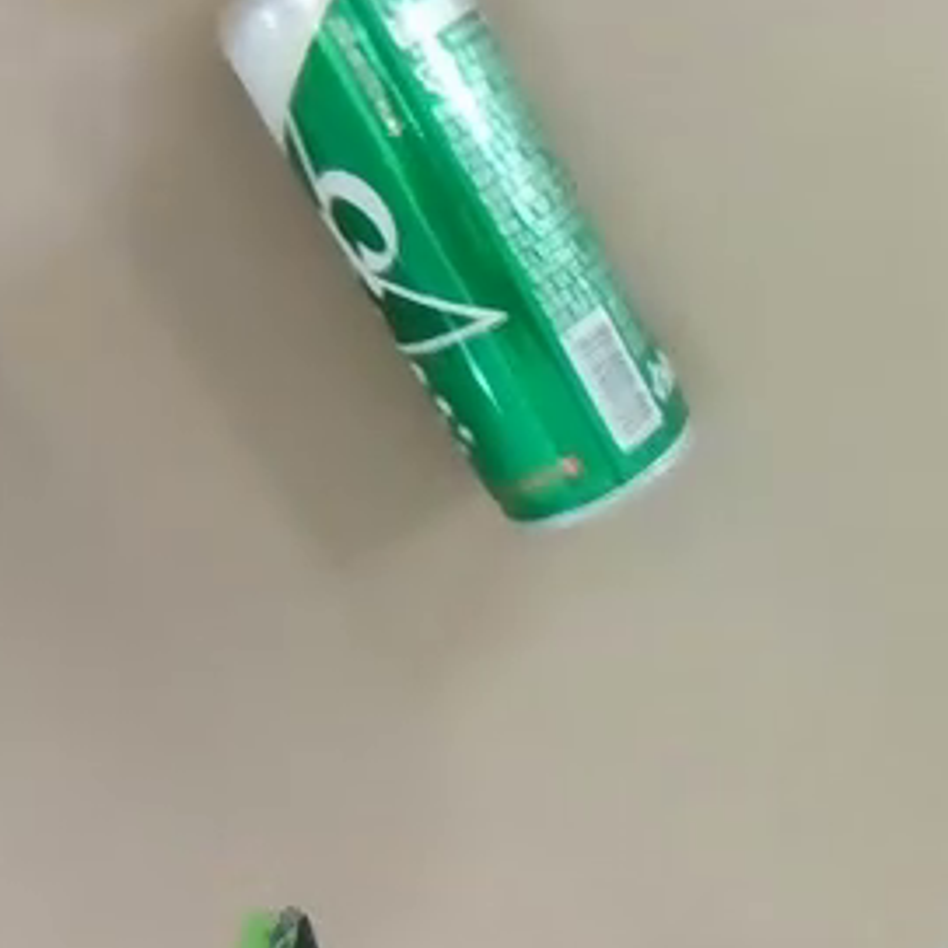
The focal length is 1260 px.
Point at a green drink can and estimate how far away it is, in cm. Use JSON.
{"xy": [369, 57], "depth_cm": 23.8}
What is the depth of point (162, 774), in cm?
32.0
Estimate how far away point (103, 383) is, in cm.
28.4
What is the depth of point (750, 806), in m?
0.387
